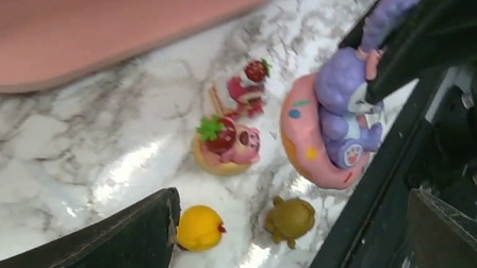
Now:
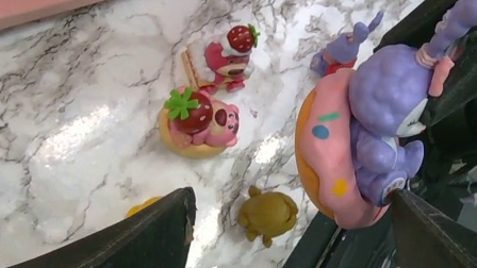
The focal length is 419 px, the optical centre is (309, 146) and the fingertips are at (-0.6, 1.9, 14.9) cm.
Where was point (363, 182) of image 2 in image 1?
[331, 151]
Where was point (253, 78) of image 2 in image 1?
[271, 104]
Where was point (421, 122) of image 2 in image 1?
[368, 102]
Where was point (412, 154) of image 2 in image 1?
[373, 132]
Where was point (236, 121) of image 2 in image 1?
[257, 141]
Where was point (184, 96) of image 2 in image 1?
[212, 121]
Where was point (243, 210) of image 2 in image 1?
[269, 217]
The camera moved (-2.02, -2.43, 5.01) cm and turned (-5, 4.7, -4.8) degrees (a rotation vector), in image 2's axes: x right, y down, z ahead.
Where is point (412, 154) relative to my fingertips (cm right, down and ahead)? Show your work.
In image 1: (373, 132)
Lens distortion: small
With the camera's turn undone = (373, 132) rotated by (5, -4.7, 4.8) degrees = (341, 99)
Shift in x = 341 − 412 = -71 px
Pixels from centre = 341 − 309 = 32 px
Depth = (focal length × move right − pixels from centre × move ahead) ÷ shift = (419 × (-2.02) − 32 × 5.01) ÷ (-71) = (-846.38 − 160.32) ÷ (-71) = -1006.7 ÷ (-71) = 14.2 cm
Right of the camera = (x − centre x) × depth ÷ focal length = (412 − 309) × 14.2 ÷ 419 = 3.5 cm
Down from the camera = (y − centre y) × depth ÷ focal length = (154 − 146) × 14.2 ÷ 419 = 0.3 cm
Offset = (right, down, depth) − fingertips = (3.5, 0.3, 14.2) − (-0.6, 1.9, 14.9) = (4.1, -1.6, -0.7) cm
Between the fingers? maybe
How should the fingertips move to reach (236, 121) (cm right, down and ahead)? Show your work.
In image 1: (257, 141)
Lens distortion: small
With the camera's turn undone = (257, 141) rotated by (5, -4.7, 4.8) degrees = (223, 98)
Shift in y = 98 − 121 = -23 px
Pixels from centre = 98 − 146 = -48 px
Depth = (focal length × move down − pixels from centre × move ahead) ÷ shift = (419 × (-2.43) − (-48) × 5.01) ÷ (-23) = (-1018.17 − (-240.48)) ÷ (-23) = -777.69 ÷ (-23) = 33.8 cm
Right of the camera = (x − centre x) × depth ÷ focal length = (236 − 309) × 33.8 ÷ 419 = -5.9 cm
Down from the camera = (y − centre y) × depth ÷ focal length = (121 − 146) × 33.8 ÷ 419 = -2.0 cm
Offset = (right, down, depth) − fingertips = (-5.9, -2.0, 33.8) − (-0.6, 1.9, 14.9) = (-5.3, -3.9, 18.9) cm
Between the fingers? no
